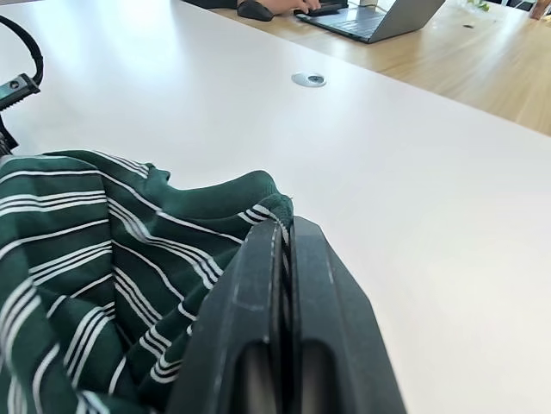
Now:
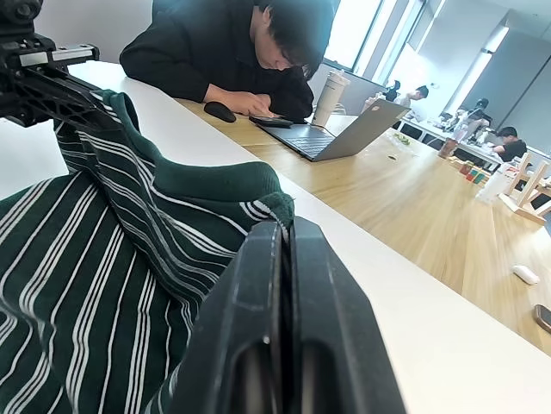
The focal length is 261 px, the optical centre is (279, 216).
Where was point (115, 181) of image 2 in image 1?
moved
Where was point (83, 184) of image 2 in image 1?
moved
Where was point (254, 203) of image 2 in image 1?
on the gripper
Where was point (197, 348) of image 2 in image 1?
on the gripper
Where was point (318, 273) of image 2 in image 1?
on the gripper
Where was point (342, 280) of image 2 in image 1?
on the gripper
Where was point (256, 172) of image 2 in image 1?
moved
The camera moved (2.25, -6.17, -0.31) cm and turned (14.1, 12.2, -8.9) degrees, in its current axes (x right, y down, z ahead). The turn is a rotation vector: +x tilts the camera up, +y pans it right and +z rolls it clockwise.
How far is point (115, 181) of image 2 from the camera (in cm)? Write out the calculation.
Match in image 1: it moved, so can't triangulate
Estimated depth ≈ 21.6 cm
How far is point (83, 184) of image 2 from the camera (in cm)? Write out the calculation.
Match in image 1: it moved, so can't triangulate
Estimated depth ≈ 24.9 cm
